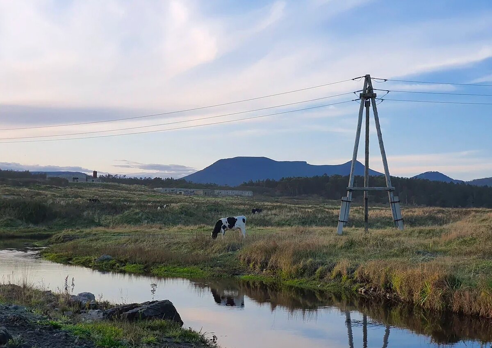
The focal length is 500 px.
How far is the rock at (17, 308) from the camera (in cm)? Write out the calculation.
Edges: (9, 306), (25, 309)
Physical span: about 32.2 cm
Span in the image = sqrt((25 - 9)^2 + (309 - 306)^2) = 16 px
Distance = focal length * physical span / span in the image = 500 * 32.2 / 16 = 1006.3 cm
